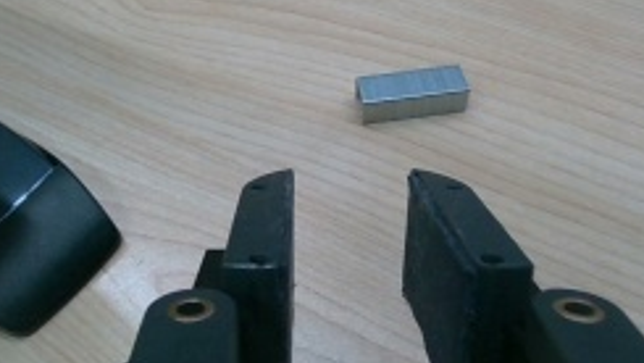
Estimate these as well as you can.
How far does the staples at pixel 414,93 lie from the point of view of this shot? 18 cm, roughly.
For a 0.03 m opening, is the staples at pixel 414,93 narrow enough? Yes.
